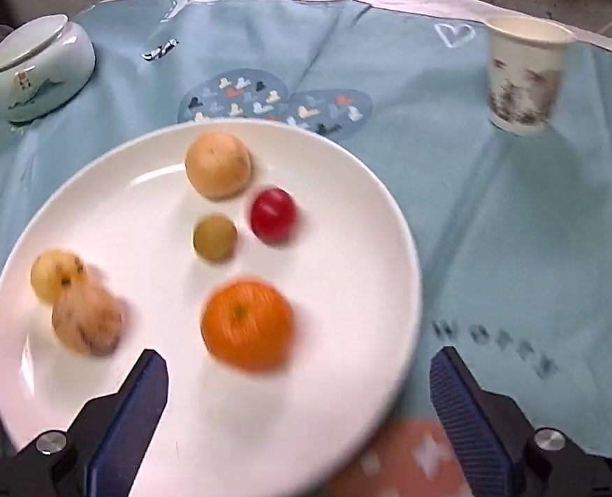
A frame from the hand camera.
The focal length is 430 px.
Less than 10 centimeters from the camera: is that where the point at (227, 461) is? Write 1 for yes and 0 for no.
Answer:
0
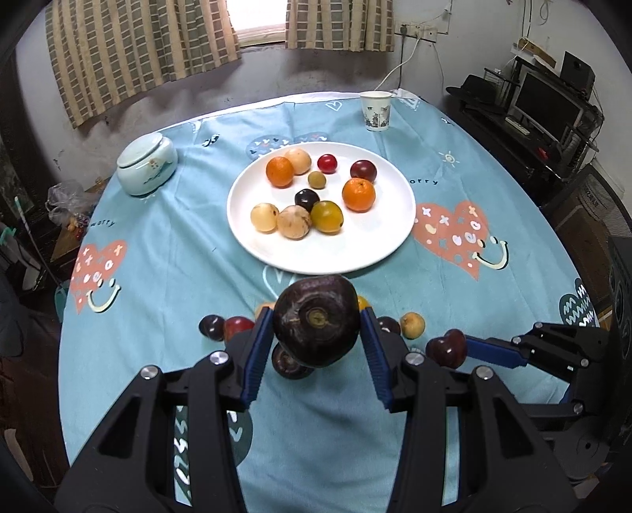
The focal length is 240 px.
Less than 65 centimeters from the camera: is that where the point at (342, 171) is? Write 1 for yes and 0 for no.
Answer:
1
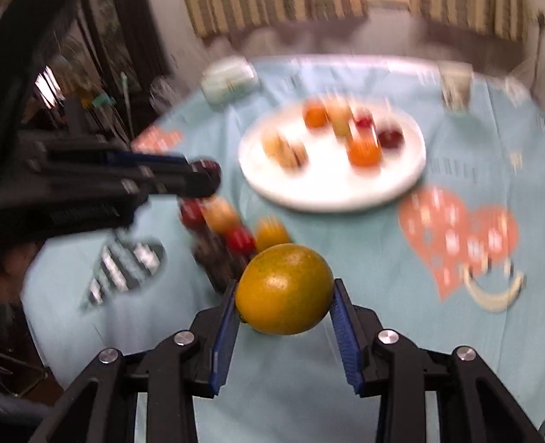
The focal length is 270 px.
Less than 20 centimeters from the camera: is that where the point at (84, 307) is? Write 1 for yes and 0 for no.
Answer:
0
